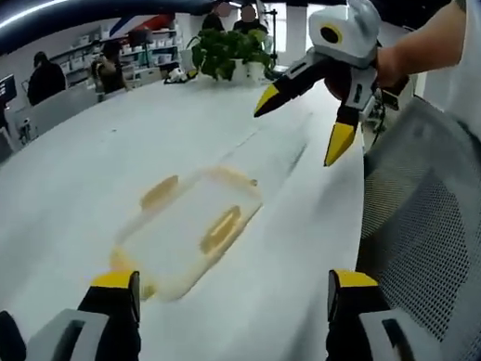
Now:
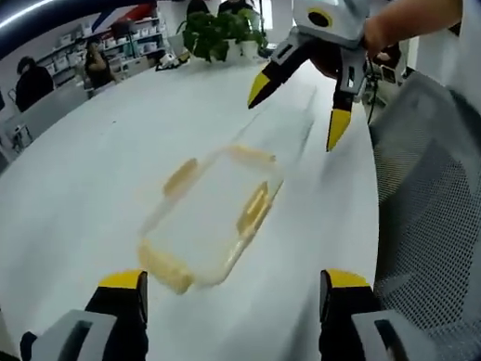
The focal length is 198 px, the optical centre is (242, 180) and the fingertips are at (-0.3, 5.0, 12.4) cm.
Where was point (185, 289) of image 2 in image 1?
[146, 298]
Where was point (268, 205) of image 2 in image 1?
[239, 228]
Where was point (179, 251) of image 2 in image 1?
[147, 262]
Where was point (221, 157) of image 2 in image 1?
[202, 179]
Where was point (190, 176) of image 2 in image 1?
[171, 193]
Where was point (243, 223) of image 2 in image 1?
[209, 244]
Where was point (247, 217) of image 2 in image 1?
[212, 239]
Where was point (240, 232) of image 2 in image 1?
[205, 252]
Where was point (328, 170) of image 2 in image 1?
[313, 198]
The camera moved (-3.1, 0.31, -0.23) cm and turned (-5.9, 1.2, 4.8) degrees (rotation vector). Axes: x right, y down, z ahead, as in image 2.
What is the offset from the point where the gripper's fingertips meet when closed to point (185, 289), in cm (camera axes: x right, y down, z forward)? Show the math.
Same point in image 1: (146, 298)
Lens distortion: too large to triangulate
Depth ≈ 15.3 cm
Right of the camera ≈ -5.2 cm
Down from the camera ≈ 9.8 cm
From the fingertips = (right, down, depth) - fingertips = (-5.2, 9.8, 15.3) - (-0.3, 5.0, 12.4) = (-4.9, 4.8, 2.9) cm
If I closed now, would that point be between the fingertips? no
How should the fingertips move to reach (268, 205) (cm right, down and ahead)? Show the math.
Same point in image 1: (239, 228)
Lens distortion: small
Corrected for the turn = (239, 228) rotated by (5.9, -1.2, -4.8) degrees = (238, 207)
Parallax in x = 238 - 268 = -30 px
Pixels from centre = 238 - 242 = -4 px
Depth = (focal length × move right - pixels from centre × move ahead) / parallax = (198 × (-3.1) - (-4) × (-0.23)) / (-30) = (-613.8 - 0.92) / (-30) = -614.72 / (-30) = 20.5 cm
Right of the camera = (x - centre x) × depth / focal length = (268 - 242) × 20.5 / 198 = 2.7 cm
Down from the camera = (y - centre y) × depth / focal length = (205 - 180) × 20.5 / 198 = 2.6 cm
From the fingertips = (right, down, depth) - fingertips = (2.7, 2.6, 20.5) - (-0.3, 5.0, 12.4) = (3.0, -2.4, 8.1) cm
If I closed now, would that point be between the fingertips? no
